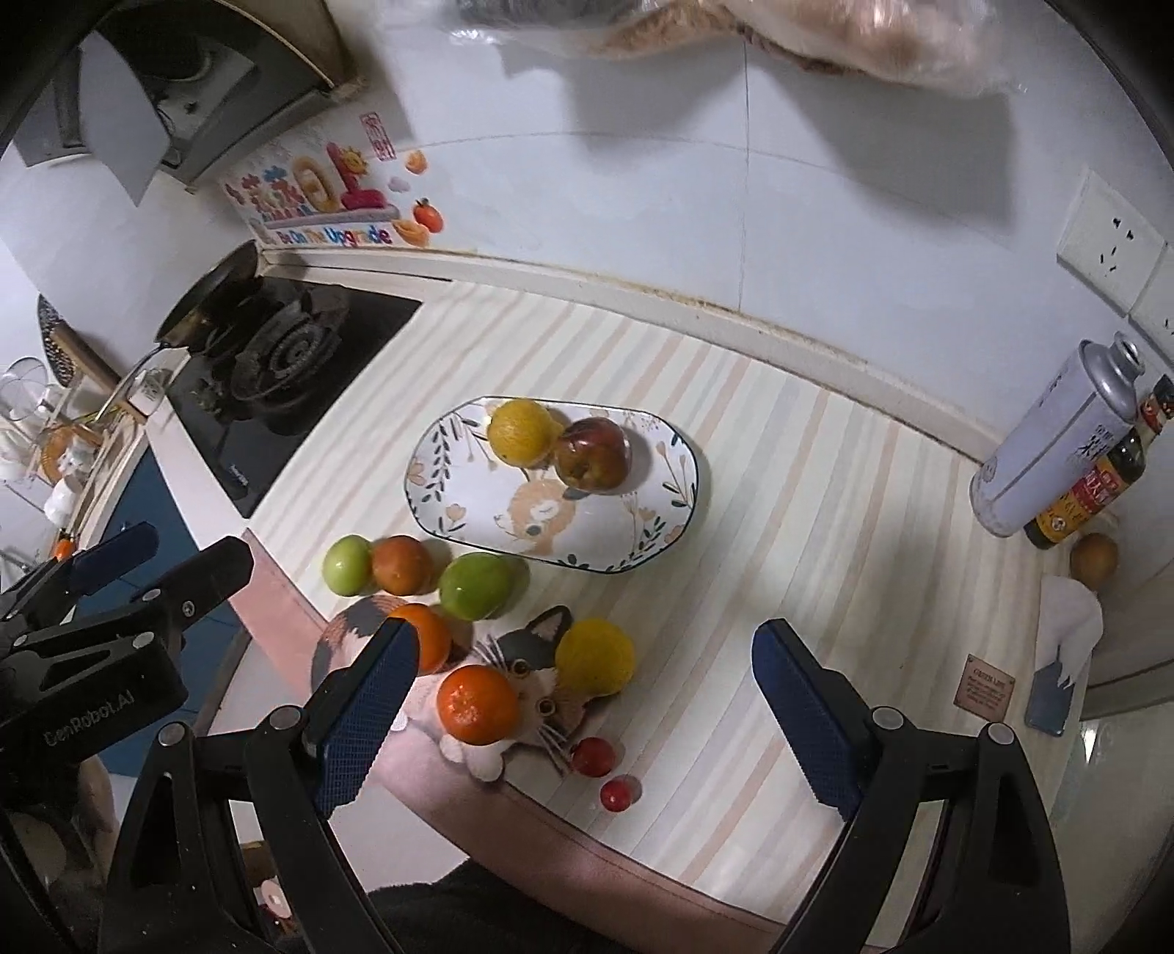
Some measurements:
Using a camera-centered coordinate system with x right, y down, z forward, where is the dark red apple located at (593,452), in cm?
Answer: (0.7, -3.8, 36.3)
